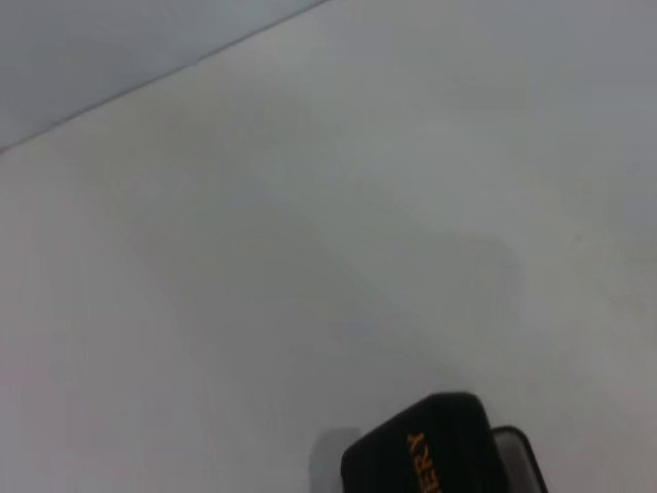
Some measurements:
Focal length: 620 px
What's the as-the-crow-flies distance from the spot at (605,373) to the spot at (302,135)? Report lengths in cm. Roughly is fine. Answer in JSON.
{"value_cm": 22}

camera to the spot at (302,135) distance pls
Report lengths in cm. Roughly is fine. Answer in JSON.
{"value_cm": 39}

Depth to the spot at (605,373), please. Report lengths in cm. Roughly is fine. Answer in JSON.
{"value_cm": 32}

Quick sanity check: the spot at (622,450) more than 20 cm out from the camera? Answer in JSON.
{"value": true}

